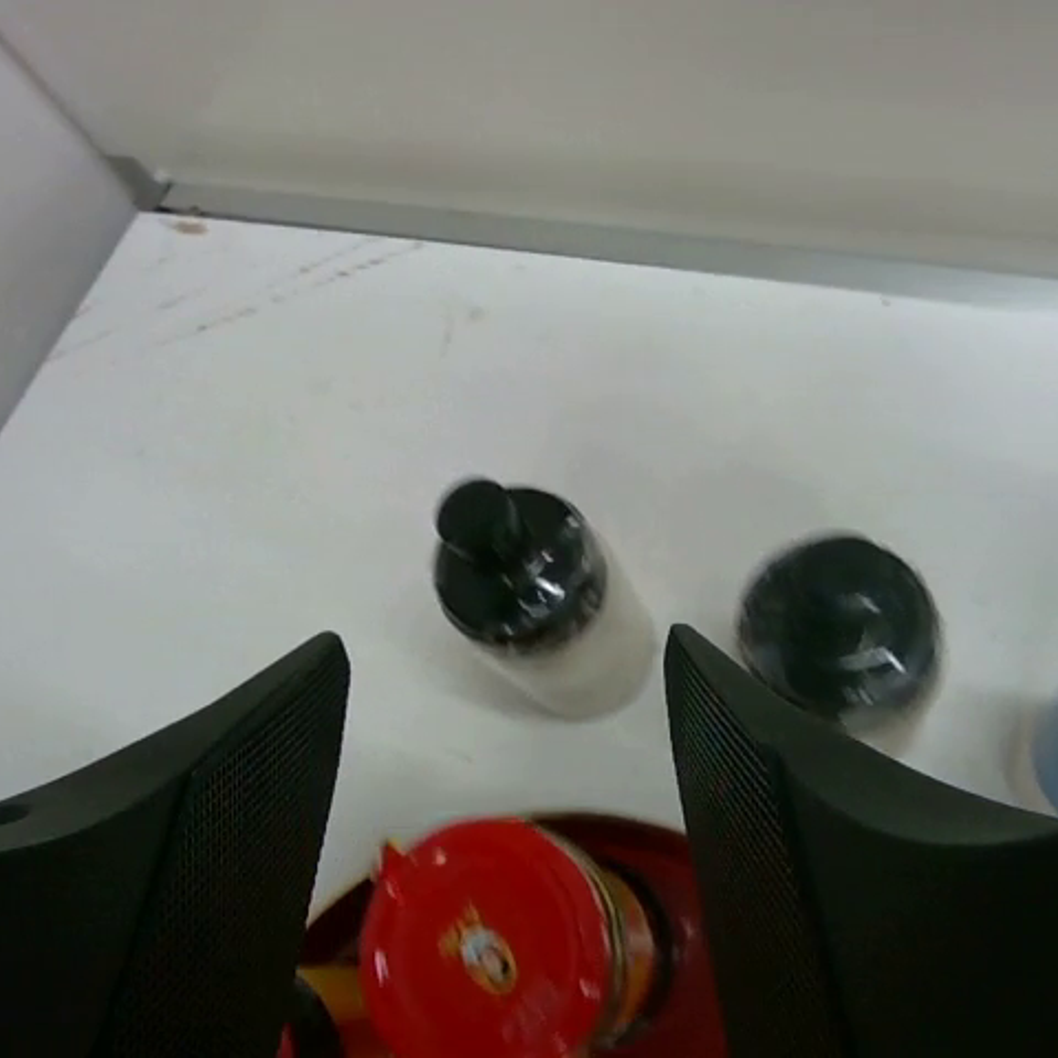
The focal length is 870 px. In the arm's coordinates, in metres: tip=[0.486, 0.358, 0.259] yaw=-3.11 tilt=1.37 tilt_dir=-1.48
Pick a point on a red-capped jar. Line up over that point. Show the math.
Red-capped jar: at (508, 946)
Going straight down, the gripper lands at: (688, 843)
Error right in the image ≈ -0.029 m
Error up in the image ≈ -0.042 m
Image right, in the arm's axes = (cos(yaw), sin(yaw)) = (cos(-3.11), sin(-3.11)) = (-1.000, -0.032)
Image up, in the arm's axes = (-sin(yaw), cos(yaw)) = (0.032, -1.000)
Move = error right × image right + error up × image up = -0.029 × (-1.000, -0.032) + (-0.042) × (0.032, -1.000) = (0.028, 0.043) m
Goal = tip + move = (0.486, 0.358) + (0.028, 0.043) = (0.514, 0.401) m
Distance to move = √(0.028² + 0.043²) = 0.051 m
Lined up before the move (within 0.02 m)? 0.051 ≥ 0.02, so no
